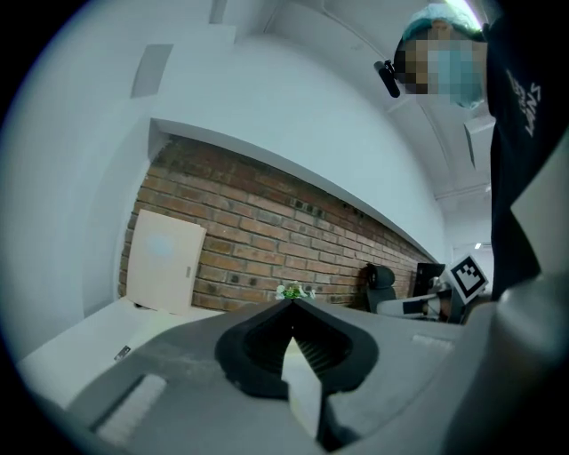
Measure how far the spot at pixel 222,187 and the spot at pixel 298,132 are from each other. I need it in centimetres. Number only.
41.8
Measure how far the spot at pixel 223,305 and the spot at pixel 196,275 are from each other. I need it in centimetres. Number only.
16.6
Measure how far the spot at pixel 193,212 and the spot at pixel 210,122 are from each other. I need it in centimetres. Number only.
35.6
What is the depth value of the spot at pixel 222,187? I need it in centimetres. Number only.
52.4
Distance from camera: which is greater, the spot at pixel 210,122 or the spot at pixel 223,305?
spot at pixel 223,305
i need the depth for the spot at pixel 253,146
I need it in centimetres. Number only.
45.3
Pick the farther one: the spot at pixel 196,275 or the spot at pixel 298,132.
spot at pixel 298,132
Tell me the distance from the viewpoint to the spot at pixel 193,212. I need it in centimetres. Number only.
46.8
